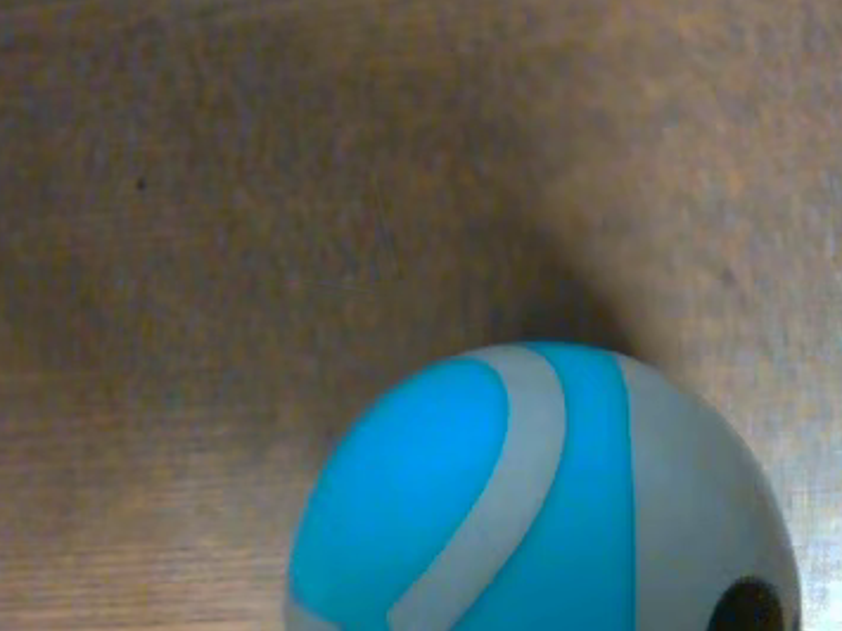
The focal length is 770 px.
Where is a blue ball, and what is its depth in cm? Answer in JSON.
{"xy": [544, 591], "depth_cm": 6.7}
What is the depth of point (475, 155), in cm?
11.6
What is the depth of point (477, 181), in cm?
11.7
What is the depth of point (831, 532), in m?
0.12
